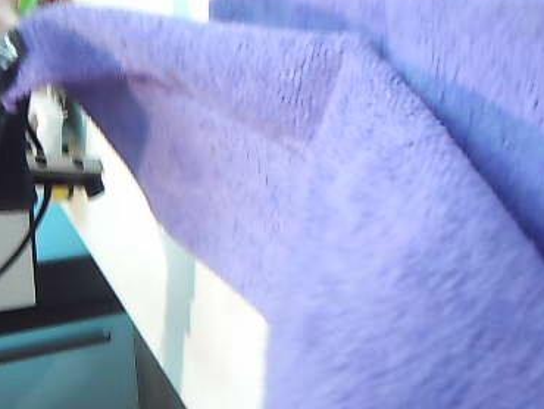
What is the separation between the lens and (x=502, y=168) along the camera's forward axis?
15.2 centimetres

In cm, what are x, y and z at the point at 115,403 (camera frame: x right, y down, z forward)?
(-81.3, 104.3, 362.3)

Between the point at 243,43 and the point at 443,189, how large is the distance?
10.0cm

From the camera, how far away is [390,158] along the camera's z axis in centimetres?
16.3

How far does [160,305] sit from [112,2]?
0.25m

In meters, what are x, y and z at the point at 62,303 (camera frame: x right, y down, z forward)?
(-0.946, 0.451, 3.163)

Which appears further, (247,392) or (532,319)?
(247,392)

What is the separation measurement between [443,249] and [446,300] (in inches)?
0.54

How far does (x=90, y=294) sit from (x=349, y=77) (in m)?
3.16

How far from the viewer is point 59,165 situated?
1.181 ft

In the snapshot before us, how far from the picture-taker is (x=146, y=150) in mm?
293

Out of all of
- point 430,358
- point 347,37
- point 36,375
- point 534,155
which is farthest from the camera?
point 36,375

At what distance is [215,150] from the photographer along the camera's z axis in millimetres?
258

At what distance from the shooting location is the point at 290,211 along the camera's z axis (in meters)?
0.24

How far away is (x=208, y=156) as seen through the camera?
0.862 ft

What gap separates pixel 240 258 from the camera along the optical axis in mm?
272

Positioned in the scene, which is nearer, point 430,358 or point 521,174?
point 430,358

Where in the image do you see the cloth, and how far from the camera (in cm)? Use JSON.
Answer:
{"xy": [518, 284], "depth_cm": 12.7}
